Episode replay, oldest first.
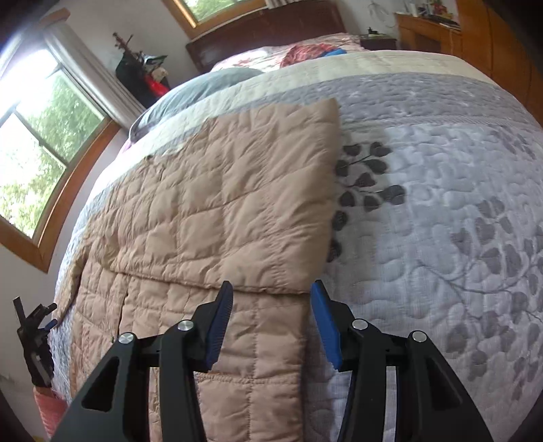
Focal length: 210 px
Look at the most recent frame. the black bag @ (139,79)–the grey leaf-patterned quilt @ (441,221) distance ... 248.8 centimetres.
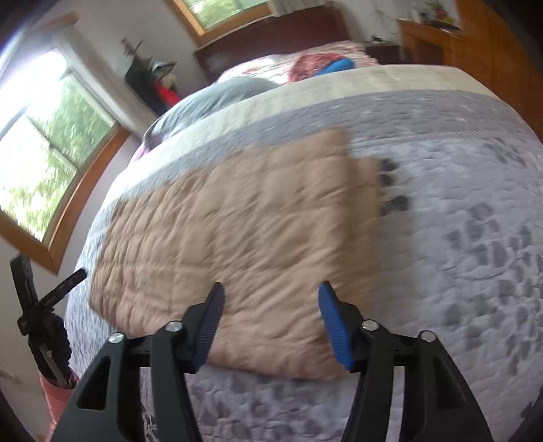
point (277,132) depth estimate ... 34.8 centimetres.
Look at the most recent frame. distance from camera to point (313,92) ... 38.5 centimetres.
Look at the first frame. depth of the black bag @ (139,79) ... 137.1 centimetres.
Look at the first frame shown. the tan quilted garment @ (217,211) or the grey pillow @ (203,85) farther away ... The grey pillow.
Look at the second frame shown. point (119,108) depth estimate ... 123.7 centimetres.
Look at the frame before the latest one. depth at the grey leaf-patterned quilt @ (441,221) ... 12.8 centimetres.
